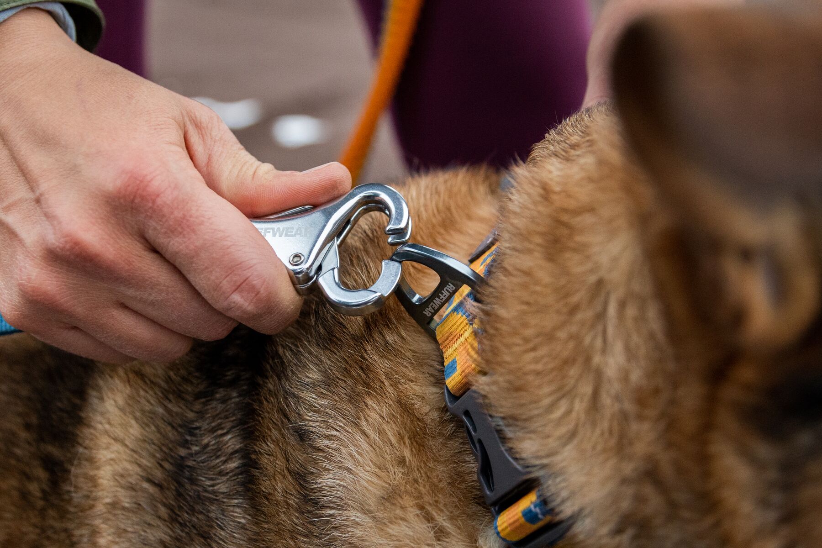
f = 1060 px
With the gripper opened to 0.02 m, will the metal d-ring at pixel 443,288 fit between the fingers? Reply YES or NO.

NO.

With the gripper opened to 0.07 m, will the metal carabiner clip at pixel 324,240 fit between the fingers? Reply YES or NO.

YES.

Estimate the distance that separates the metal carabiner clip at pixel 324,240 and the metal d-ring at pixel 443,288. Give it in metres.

0.05 m.

